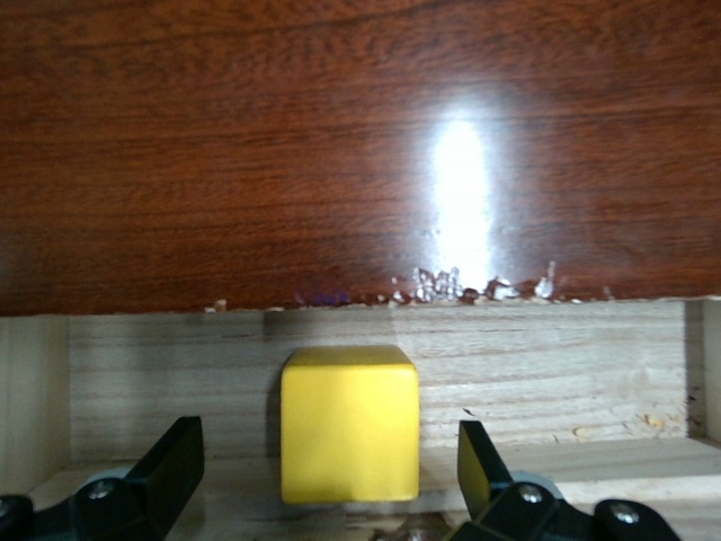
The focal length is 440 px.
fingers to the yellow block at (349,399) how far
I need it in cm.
1.5 centimeters
